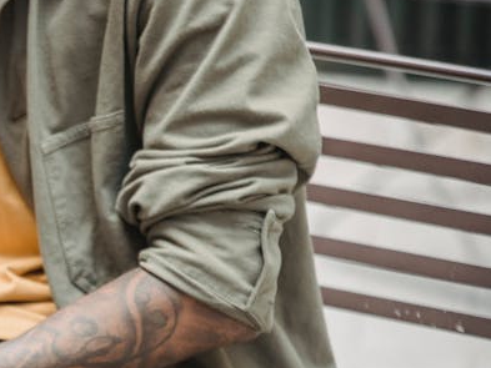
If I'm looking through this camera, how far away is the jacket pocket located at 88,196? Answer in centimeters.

207.3 centimeters

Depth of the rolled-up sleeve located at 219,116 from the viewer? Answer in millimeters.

1949 millimeters

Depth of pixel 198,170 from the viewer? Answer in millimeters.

1939 millimeters

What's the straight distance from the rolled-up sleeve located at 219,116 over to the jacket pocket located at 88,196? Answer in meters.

0.168 meters

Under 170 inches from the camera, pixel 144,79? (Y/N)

Y

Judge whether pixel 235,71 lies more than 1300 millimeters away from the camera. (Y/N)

Y

